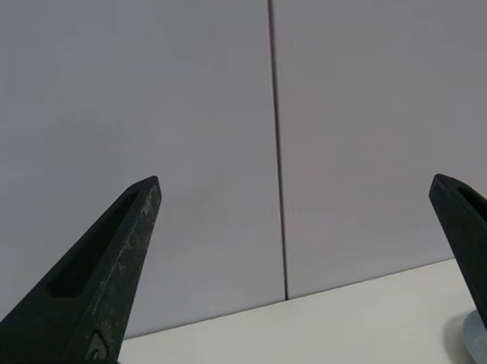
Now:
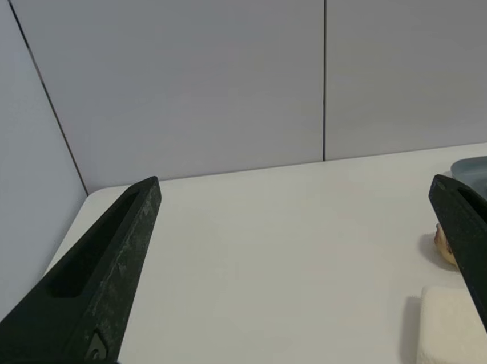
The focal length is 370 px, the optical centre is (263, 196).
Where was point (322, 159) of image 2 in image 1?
[285, 298]
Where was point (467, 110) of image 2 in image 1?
hidden
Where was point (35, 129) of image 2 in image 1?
out of view
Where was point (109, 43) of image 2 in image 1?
out of view
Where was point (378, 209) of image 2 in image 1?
out of view
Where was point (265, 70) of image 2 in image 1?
[192, 223]
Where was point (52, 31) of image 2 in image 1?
out of view
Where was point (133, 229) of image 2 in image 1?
on the gripper
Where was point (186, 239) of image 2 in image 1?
out of view
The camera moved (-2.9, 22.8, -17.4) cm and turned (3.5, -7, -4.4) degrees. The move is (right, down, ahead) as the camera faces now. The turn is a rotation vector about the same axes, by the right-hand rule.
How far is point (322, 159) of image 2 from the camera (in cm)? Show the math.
Match in image 1: (285, 298)
Lens distortion: small
With the camera's turn undone = (285, 298) rotated by (-3.5, 7, 4.4) degrees = (323, 328)
Disparity in y = 328 - 159 = 169 px
Pixels from centre = 328 - 196 = 132 px
Depth = (focal length * move down - pixels from centre * move ahead) / disparity = (370 * 22.8 - 132 * (-17.4)) / 169 = (8436 - (-2296.8)) / 169 = 10732.8 / 169 = 63.5 cm
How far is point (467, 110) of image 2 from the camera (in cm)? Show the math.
Match in image 1: hidden, so can't triangulate
Depth ≈ 59.9 cm
